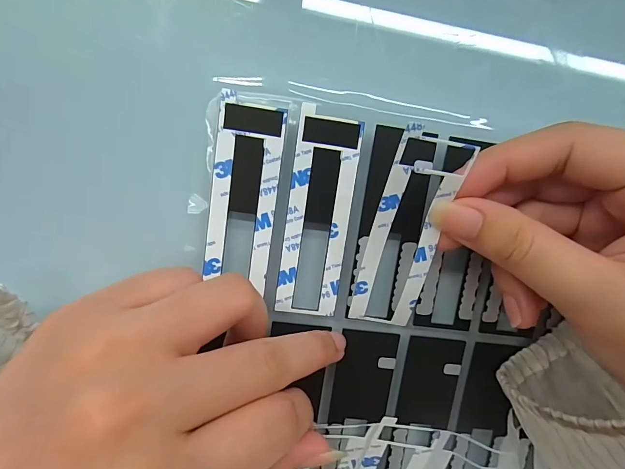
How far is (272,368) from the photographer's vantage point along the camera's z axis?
0.120m

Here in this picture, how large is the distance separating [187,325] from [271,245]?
0.058 metres

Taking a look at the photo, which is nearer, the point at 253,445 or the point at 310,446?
the point at 253,445

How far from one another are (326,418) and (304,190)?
109 mm

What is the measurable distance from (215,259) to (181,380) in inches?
2.60

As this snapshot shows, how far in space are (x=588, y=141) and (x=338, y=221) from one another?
9.2 centimetres

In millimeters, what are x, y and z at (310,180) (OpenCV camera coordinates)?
(-1, -23, 157)

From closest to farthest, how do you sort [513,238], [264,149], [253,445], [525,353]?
1. [253,445]
2. [513,238]
3. [264,149]
4. [525,353]

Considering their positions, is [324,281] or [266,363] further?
[324,281]

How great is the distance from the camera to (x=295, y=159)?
0.509 feet

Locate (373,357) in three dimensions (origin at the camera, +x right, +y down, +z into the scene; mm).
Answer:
(29, 58, 173)

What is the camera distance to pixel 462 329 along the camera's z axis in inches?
6.85

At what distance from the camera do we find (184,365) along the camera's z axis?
104mm

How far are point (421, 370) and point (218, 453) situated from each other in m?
0.111

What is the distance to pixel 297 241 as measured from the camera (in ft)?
0.528

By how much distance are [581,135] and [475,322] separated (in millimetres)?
93

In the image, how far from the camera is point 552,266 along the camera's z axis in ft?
0.390

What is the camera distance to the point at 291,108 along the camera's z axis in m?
0.151

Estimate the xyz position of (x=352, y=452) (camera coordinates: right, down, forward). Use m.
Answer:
(0.017, 0.093, 0.157)

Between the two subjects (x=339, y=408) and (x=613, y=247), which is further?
(x=339, y=408)

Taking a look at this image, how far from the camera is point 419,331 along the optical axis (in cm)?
17.3

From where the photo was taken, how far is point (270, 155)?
154 millimetres

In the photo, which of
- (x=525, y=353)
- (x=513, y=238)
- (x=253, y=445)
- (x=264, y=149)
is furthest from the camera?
(x=525, y=353)
